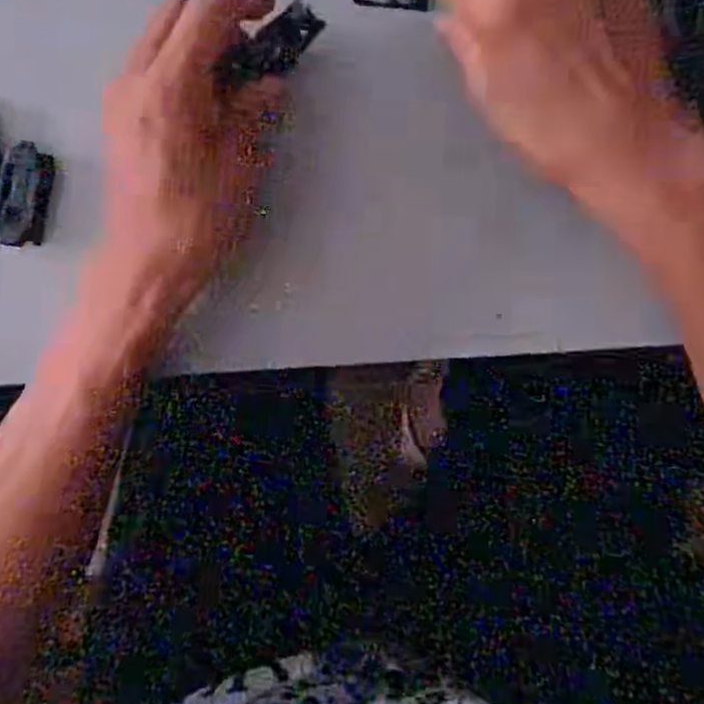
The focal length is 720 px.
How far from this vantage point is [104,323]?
0.298 m

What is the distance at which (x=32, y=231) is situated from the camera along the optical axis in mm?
349

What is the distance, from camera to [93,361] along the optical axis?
0.991 ft

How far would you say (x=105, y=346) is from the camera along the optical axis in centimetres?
30.0
